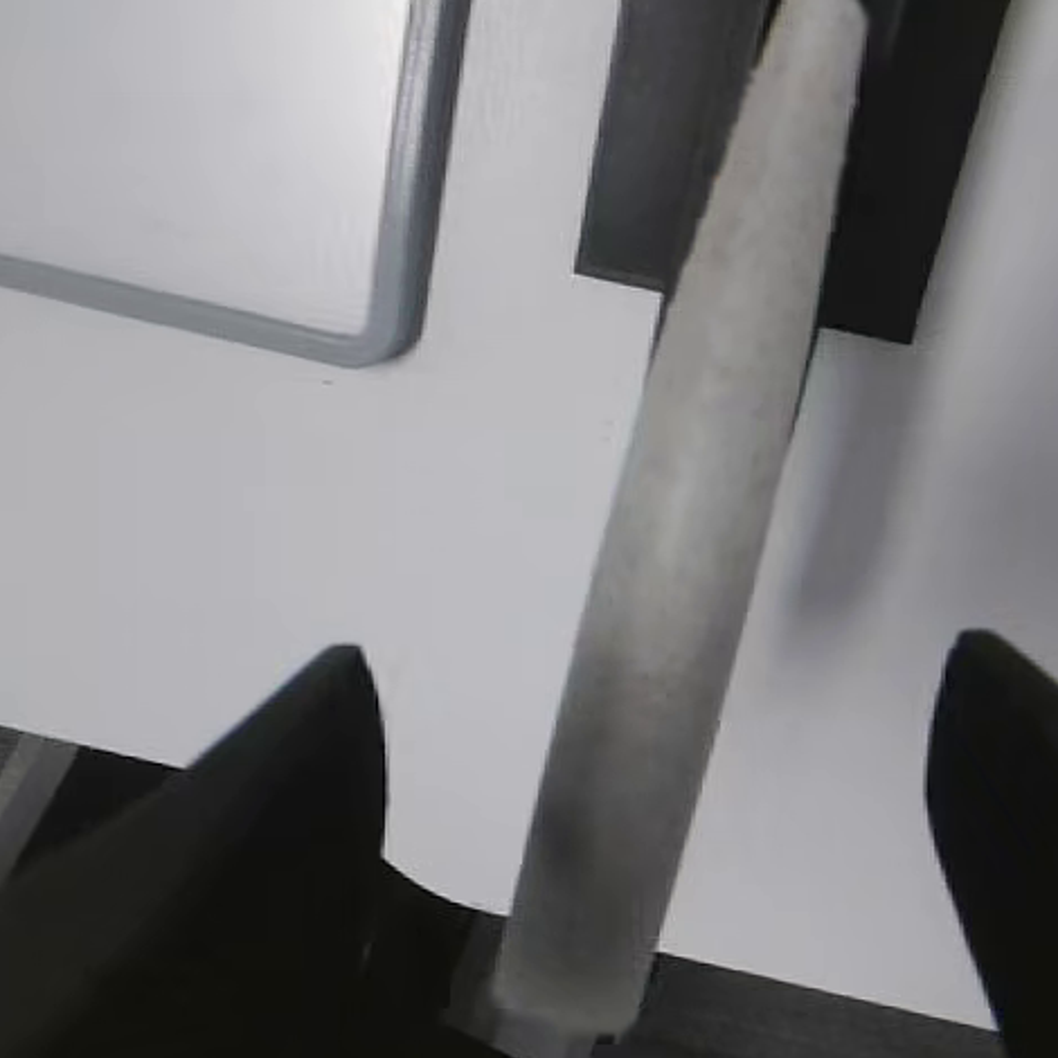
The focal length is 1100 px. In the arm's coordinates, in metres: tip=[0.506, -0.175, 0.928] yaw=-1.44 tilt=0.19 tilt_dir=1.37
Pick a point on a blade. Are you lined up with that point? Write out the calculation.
Blade: at (689, 521)
Where the gripper would land: (660, 730)
Gap right in the image: about 0.003 m
Gap up in the image: about 0.023 m
Image right, in the arm's axes = (cos(yaw), sin(yaw)) = (cos(-1.44), sin(-1.44)) = (0.130, -0.991)
Image up, in the arm's axes = (-sin(yaw), cos(yaw)) = (0.991, 0.130)
Move = gap right * image right + gap up * image up = 0.003 * (0.130, -0.991) + 0.023 * (0.991, 0.130) = (0.023, 0.000) m
Goal = tip + move = (0.506, -0.175) + (0.023, 0.000) = (0.529, -0.175) m
Length of the move = sqrt(0.023^2 + 0.000^2) = 0.023 m
Lined up (within 0.02 m)? 0.023 >= 0.02, so no
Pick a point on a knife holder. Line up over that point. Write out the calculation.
Knife holder: at (917, 181)
Where the gripper would land: (660, 730)
Gap right in the image: about 0.032 m
Gap up in the image: about 0.046 m
Image right, in the arm's axes = (cos(yaw), sin(yaw)) = (cos(-1.44), sin(-1.44)) = (0.130, -0.991)
Image up, in the arm's axes = (-sin(yaw), cos(yaw)) = (0.991, 0.130)
Move = gap right * image right + gap up * image up = 0.032 * (0.130, -0.991) + 0.046 * (0.991, 0.130) = (0.050, -0.026) m
Goal = tip + move = (0.506, -0.175) + (0.050, -0.026) = (0.556, -0.201) m
Length of the move = sqrt(0.050^2 + (-0.026)^2) = 0.056 m
Lined up before moving (within 0.02 m)? 0.056 >= 0.02, so no
